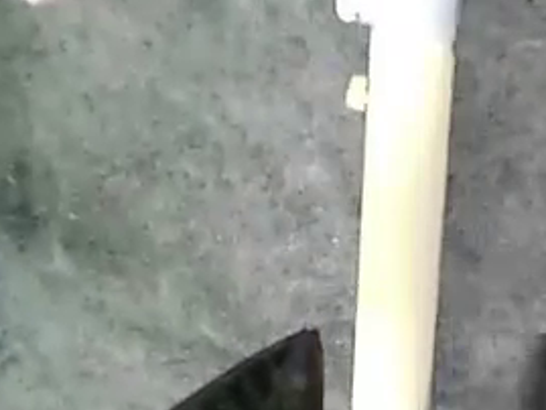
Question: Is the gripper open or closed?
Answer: The gripper is open.

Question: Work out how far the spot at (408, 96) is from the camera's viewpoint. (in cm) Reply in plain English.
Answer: The depth is 13.7 cm.

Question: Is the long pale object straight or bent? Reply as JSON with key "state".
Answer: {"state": "straight"}

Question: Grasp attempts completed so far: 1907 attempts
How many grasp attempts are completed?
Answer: 1907 attempts

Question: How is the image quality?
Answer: Blurry, with overexposed bright areas

